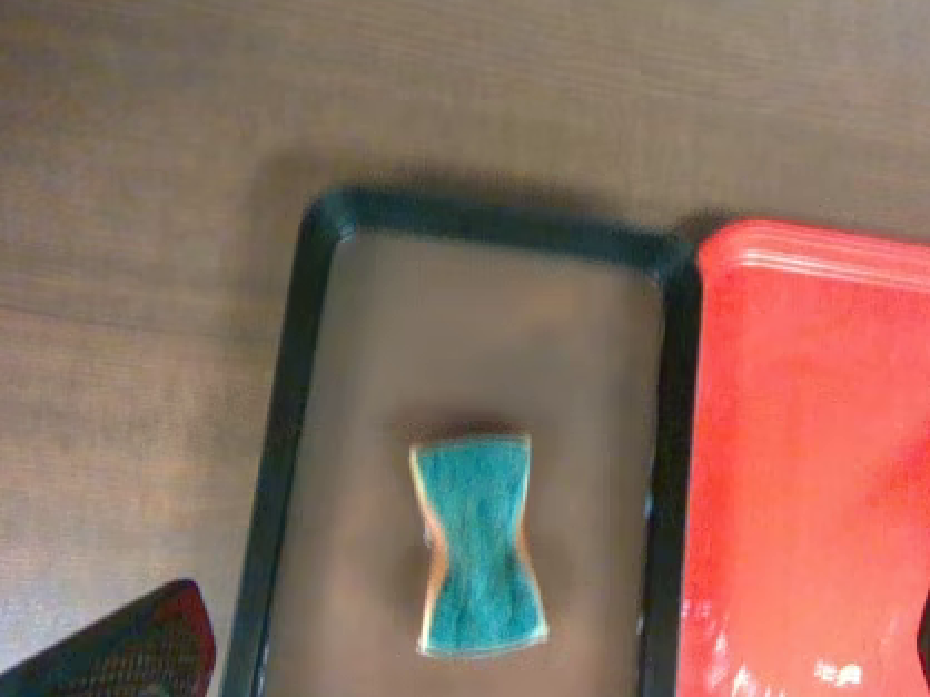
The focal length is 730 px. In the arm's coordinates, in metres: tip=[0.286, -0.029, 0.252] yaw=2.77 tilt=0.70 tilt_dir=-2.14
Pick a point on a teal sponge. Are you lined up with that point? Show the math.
Teal sponge: at (477, 548)
Spot straight below the gripper: (480, 551)
Error right in the image ≈ -0.002 m
Error up in the image ≈ 0.002 m
Image right, in the arm's axes = (cos(yaw), sin(yaw)) = (cos(2.77), sin(2.77)) = (-0.932, 0.363)
Image up, in the arm's axes = (-sin(yaw), cos(yaw)) = (-0.363, -0.932)
Move = error right × image right + error up × image up = -0.002 × (-0.932, 0.363) + 0.002 × (-0.363, -0.932) = (0.001, -0.003) m
Target = tip + move = (0.286, -0.029) + (0.001, -0.003) = (0.287, -0.032) m
Length of the move = √(0.001² + (-0.003)²) = 0.003 m
Lined up (within 0.02 m)? 0.003 < 0.02, so yes
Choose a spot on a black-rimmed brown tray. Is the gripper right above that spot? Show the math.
Black-rimmed brown tray: at (303, 404)
Spot straight below the gripper: (480, 551)
Error right in the image ≈ -0.085 m
Error up in the image ≈ 0.067 m
Image right, in the arm's axes = (cos(yaw), sin(yaw)) = (cos(2.77), sin(2.77)) = (-0.932, 0.363)
Image up, in the arm's axes = (-sin(yaw), cos(yaw)) = (-0.363, -0.932)
Move = error right × image right + error up × image up = -0.085 × (-0.932, 0.363) + 0.067 × (-0.363, -0.932) = (0.055, -0.093) m
Target = tip + move = (0.286, -0.029) + (0.055, -0.093) = (0.341, -0.122) m
Length of the move = √(0.055² + (-0.093)²) = 0.108 m
Lined up (within 0.02 m)? 0.108 ≥ 0.02, so no
